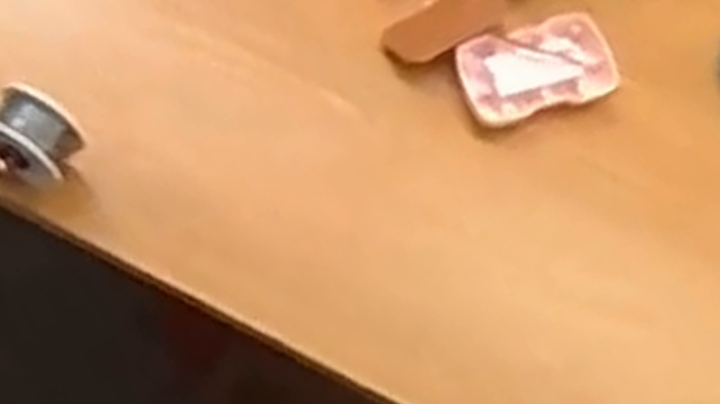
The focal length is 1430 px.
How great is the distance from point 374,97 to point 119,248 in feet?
0.564

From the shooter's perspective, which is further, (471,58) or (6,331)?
(6,331)

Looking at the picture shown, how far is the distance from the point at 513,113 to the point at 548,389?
0.161 meters

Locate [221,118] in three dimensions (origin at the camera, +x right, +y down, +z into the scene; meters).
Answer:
(-0.080, -0.048, 0.827)

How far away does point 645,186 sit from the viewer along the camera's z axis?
820mm

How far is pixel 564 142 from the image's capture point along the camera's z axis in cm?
82.8

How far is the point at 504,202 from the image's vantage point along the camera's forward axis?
2.682 feet

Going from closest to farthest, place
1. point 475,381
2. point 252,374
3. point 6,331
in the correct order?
1. point 475,381
2. point 252,374
3. point 6,331

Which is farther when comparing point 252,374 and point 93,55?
point 252,374

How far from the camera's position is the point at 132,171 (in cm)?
80.9

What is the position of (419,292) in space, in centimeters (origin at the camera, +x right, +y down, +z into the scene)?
(3.3, 5.1, 80.0)

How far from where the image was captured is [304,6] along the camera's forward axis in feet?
2.826

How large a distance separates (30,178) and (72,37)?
0.104 meters

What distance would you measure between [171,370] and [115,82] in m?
0.851

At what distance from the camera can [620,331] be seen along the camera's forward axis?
79.5 cm

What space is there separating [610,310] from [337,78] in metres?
0.206

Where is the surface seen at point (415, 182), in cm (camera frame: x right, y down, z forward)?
(3.1, -1.1, 82.1)

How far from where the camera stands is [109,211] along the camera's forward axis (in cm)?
80.0

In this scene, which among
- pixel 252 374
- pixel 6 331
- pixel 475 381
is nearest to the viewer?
pixel 475 381

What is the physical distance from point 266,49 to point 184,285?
6.08 inches

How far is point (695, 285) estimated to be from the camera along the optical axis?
803mm

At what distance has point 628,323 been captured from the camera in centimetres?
79.6
